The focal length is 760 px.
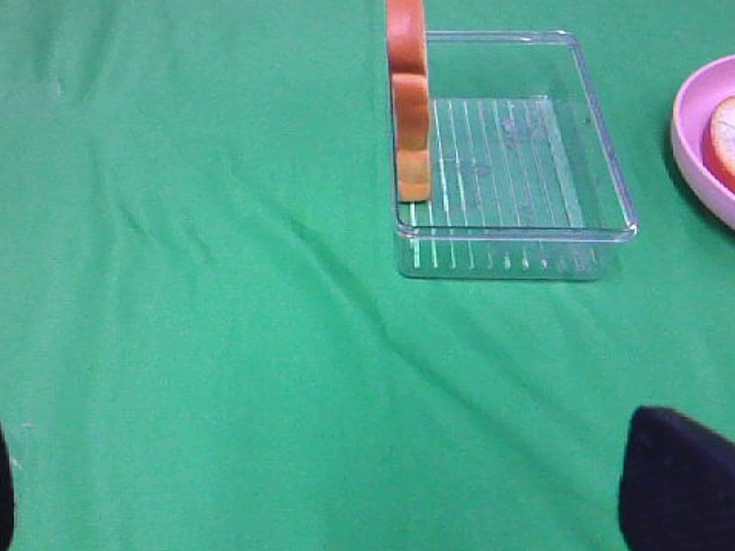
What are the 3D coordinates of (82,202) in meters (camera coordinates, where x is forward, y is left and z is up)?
(0.484, 0.185, 0.048)

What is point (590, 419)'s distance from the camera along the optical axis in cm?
40.6

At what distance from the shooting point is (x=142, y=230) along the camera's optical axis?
1.546 feet

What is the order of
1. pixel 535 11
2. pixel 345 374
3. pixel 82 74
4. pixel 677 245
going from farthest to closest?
1. pixel 535 11
2. pixel 82 74
3. pixel 677 245
4. pixel 345 374

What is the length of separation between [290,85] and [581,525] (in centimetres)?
36.5

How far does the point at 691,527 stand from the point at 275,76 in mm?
518

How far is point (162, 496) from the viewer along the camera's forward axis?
0.366 m

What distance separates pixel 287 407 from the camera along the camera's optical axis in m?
0.399

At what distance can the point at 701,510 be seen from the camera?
0.340 ft

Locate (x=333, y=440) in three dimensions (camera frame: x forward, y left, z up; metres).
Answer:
(0.389, 0.017, -0.085)

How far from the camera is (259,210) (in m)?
0.488

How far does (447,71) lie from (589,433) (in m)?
0.293

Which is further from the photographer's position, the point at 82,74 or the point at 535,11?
the point at 535,11

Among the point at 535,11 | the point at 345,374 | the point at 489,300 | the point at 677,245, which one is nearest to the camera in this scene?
the point at 345,374

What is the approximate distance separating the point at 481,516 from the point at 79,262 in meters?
0.273

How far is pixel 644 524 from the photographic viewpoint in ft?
0.387

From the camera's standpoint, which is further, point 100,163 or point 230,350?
point 100,163

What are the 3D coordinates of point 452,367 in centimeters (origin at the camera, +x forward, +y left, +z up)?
(42.1, -4.6, -5.0)

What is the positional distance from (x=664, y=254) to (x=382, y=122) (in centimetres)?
20.7

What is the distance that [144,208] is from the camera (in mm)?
484

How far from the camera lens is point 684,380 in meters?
0.425

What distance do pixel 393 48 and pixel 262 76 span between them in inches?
7.23
